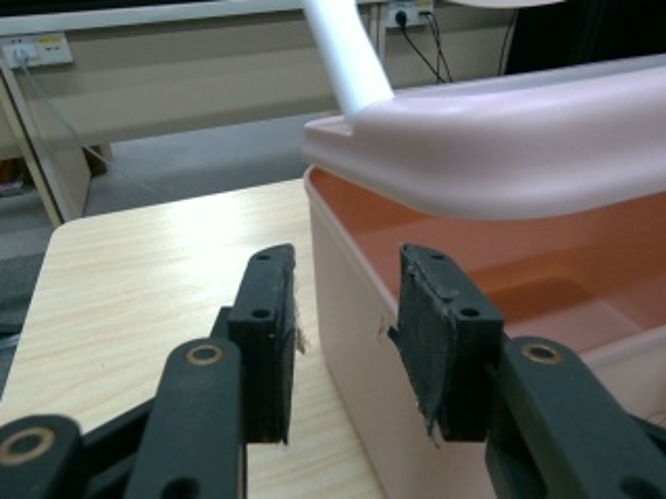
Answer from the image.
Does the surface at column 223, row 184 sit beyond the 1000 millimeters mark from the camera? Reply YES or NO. YES
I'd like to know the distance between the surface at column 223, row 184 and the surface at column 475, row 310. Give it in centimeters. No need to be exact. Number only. 191
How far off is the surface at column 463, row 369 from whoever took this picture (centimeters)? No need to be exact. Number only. 8
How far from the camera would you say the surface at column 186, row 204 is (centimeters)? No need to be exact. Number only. 47
